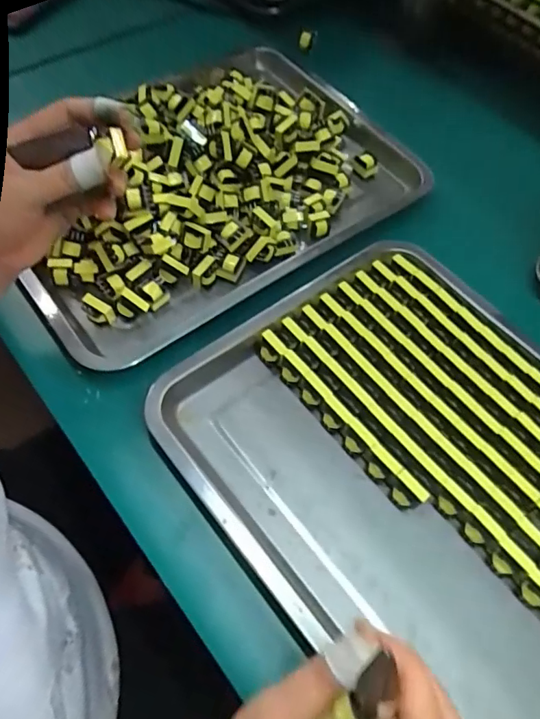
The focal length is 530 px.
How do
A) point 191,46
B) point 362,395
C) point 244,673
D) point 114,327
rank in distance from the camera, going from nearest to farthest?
point 244,673
point 362,395
point 114,327
point 191,46

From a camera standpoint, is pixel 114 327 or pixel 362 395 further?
pixel 114 327

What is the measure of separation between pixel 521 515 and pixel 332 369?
165mm

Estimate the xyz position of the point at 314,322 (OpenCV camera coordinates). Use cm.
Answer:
(3.7, -3.0, 42.8)

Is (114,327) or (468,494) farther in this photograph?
(114,327)

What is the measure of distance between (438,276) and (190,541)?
0.306m

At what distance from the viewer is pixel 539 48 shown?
0.649 metres

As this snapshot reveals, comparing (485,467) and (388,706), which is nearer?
(388,706)

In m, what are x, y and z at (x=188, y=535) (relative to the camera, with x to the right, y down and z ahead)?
(-0.056, 0.121, 0.360)

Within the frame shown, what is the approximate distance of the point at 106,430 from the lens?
394mm

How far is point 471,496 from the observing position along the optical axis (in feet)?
1.191

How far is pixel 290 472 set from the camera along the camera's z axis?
388 millimetres

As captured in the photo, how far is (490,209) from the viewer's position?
0.621 meters

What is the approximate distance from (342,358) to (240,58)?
435mm

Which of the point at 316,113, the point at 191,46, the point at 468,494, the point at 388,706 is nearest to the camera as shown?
the point at 388,706

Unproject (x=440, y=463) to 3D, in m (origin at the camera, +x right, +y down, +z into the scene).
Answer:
(0.121, 0.074, 0.375)

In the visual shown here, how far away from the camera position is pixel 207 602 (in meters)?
0.340

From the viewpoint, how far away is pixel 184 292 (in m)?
0.463

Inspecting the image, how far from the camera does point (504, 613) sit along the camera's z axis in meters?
0.346

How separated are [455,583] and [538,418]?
0.139 meters

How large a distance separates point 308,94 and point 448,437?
401mm

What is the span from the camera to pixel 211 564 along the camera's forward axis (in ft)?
1.151

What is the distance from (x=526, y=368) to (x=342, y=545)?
20.2cm
